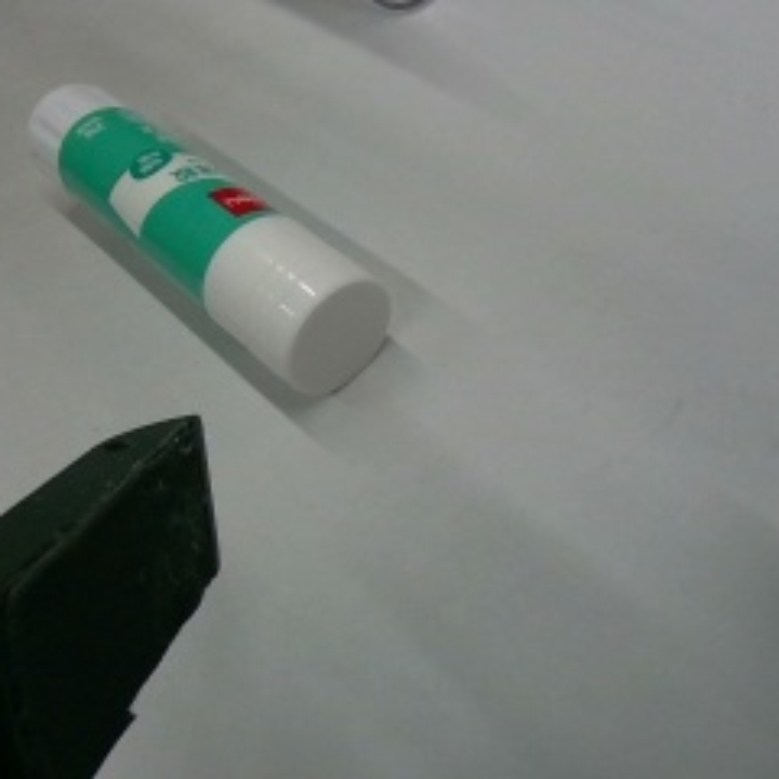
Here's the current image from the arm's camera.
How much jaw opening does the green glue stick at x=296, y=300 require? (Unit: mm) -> Approximately 22 millimetres.
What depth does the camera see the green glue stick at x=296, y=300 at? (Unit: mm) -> Approximately 125 millimetres.
